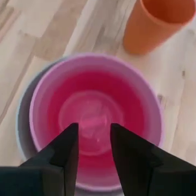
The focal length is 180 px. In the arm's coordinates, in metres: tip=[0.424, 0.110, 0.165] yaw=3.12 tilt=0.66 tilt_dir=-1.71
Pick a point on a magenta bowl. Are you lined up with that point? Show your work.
Magenta bowl: pixel (92, 117)
Going straight down, the gripper lands at: (74, 143)
Gap right in the picture ≈ 0.024 m
Gap up in the picture ≈ 0.035 m
Picture right, in the arm's axes = (cos(yaw), sin(yaw)) = (cos(3.12), sin(3.12)) = (-1.000, 0.022)
Picture up, in the arm's axes = (-sin(yaw), cos(yaw)) = (-0.022, -1.000)
Move = gap right × picture right + gap up × picture up = 0.024 × (-1.000, 0.022) + 0.035 × (-0.022, -1.000) = (-0.025, -0.034) m
New position = tip + move = (0.424, 0.110) + (-0.025, -0.034) = (0.399, 0.076) m
Length of the move = √((-0.025)² + (-0.034)²) = 0.042 m
Lined up (within 0.02 m)? 0.042 ≥ 0.02, so no
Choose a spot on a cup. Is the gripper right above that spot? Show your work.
Cup: pixel (158, 24)
Going straight down, the gripper lands at: (74, 143)
Gap right in the picture ≈ 0.099 m
Gap up in the picture ≈ 0.142 m
Picture right, in the arm's axes = (cos(yaw), sin(yaw)) = (cos(3.12), sin(3.12)) = (-1.000, 0.022)
Picture up, in the arm's axes = (-sin(yaw), cos(yaw)) = (-0.022, -1.000)
Move = gap right × picture right + gap up × picture up = 0.099 × (-1.000, 0.022) + 0.142 × (-0.022, -1.000) = (-0.102, -0.140) m
New position = tip + move = (0.424, 0.110) + (-0.102, -0.140) = (0.322, -0.030) m
Length of the move = √((-0.102)² + (-0.140)²) = 0.173 m
Lined up (within 0.02 m)? 0.173 ≥ 0.02, so no
